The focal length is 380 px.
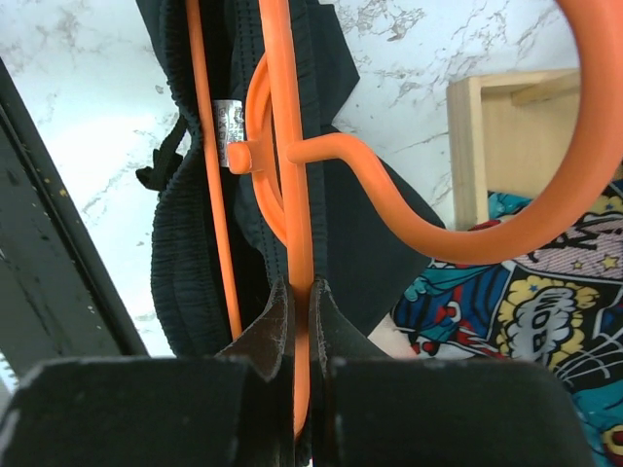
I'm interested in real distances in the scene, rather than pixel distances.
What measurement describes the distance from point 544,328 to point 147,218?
46.6 centimetres

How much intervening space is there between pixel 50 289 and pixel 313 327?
456 mm

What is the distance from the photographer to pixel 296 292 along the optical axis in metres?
0.131

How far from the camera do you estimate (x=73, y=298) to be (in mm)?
442

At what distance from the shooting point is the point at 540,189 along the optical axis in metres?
0.537

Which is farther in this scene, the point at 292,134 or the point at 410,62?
the point at 410,62

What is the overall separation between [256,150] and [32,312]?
44.0cm

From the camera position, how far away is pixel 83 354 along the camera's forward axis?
0.450 m

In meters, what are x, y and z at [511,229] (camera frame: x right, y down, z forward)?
(0.042, -0.001, 0.078)

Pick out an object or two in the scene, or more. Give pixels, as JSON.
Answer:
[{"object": "hanger", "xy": [293, 186]}]

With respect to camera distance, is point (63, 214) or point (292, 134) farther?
point (63, 214)

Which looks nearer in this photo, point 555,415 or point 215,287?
point 555,415

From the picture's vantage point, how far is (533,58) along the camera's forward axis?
51.9 centimetres

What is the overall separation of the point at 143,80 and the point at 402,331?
1.379ft

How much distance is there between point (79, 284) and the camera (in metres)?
0.442

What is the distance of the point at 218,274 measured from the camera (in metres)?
0.225

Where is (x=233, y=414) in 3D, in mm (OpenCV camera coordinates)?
(-7, 18, 37)

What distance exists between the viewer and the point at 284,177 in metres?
0.125
